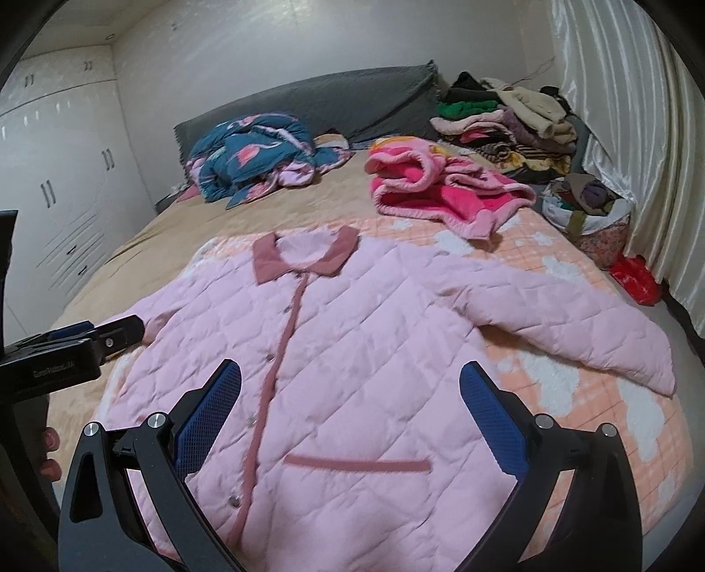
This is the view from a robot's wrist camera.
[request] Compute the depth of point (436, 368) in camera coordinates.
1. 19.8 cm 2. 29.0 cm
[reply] 2.
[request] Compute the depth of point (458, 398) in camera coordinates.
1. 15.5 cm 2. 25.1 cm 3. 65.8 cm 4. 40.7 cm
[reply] 2.
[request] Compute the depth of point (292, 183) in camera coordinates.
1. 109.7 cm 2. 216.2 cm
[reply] 1.
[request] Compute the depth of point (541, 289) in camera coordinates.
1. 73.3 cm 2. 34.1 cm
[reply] 2.
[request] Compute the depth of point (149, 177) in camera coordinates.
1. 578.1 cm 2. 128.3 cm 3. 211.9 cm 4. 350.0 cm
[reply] 3.
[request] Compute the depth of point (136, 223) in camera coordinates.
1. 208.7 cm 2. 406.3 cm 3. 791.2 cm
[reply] 1.
